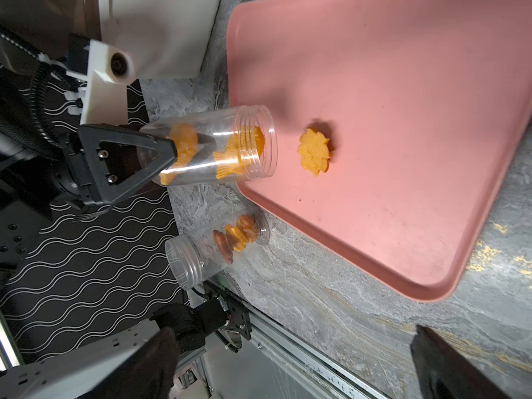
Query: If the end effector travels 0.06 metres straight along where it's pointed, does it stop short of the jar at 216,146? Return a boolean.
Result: true
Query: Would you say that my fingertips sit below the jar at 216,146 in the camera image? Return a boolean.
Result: true
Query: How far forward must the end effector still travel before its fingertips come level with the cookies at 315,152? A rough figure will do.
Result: 0.17 metres
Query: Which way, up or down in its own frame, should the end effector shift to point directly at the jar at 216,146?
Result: up
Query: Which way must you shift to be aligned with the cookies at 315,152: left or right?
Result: right
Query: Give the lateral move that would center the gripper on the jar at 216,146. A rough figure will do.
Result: 0.07 metres left
